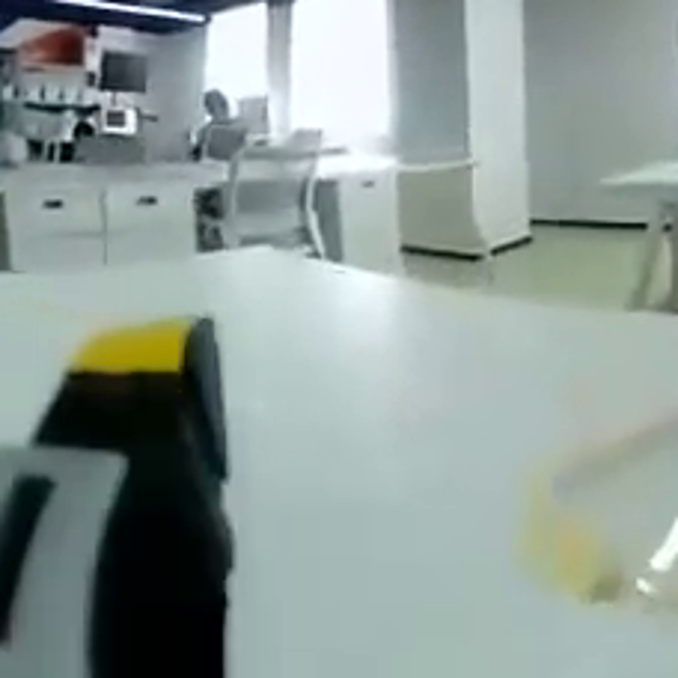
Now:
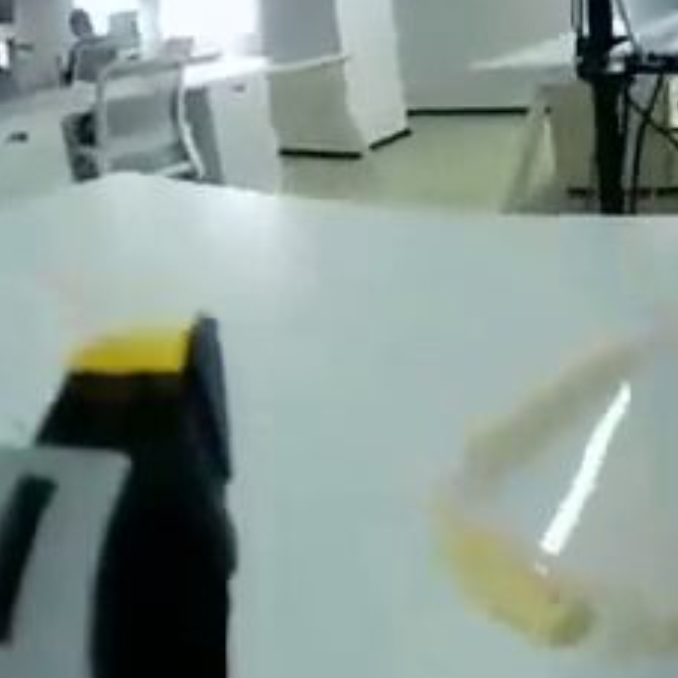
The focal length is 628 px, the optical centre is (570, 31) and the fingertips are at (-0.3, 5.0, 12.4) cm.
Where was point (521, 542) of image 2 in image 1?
[585, 532]
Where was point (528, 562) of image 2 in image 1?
[587, 545]
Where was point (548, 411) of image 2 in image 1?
[619, 450]
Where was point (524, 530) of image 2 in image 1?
[588, 525]
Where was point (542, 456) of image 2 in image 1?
[610, 479]
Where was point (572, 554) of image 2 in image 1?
[621, 542]
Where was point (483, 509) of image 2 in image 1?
[559, 510]
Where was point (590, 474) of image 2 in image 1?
[646, 492]
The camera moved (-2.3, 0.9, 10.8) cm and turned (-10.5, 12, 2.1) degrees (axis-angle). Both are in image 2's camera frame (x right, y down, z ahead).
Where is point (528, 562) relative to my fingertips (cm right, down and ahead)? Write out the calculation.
In image 1: (587, 545)
Lens distortion: significant, but it mostly cancels in the depth
With the camera's turn undone = (587, 545) rotated by (10.5, -12, -2.1) degrees = (475, 382)
Parallax in y = 382 - 562 = -180 px
Pixels from centre = 382 - 31 = 351 px
Depth = (focal length * move down - pixels from centre * move ahead) / parallax = (628 * 0.9 - 351 * 10.8) / (-180) = (565.2 - 3790.8) / (-180) = -3225.6 / (-180) = 17.9 cm
Right of the camera ≈ -1.6 cm
Down from the camera ≈ 20.8 cm
From the fingertips = (right, down, depth) - fingertips = (-1.6, 20.8, 17.9) - (-0.3, 5.0, 12.4) = (-1.3, 15.8, 5.5) cm
Is that point where the fingertips would close? no
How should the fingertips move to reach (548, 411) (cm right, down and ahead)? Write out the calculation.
In image 1: (619, 450)
Lens distortion: too large to triangulate
Estimated depth ≈ 29.6 cm
Right of the camera ≈ -1.2 cm
Down from the camera ≈ 20.7 cm
From the fingertips = (right, down, depth) - fingertips = (-1.2, 20.7, 29.6) - (-0.3, 5.0, 12.4) = (-0.9, 15.7, 17.2) cm
Is that point where the fingertips would close? no
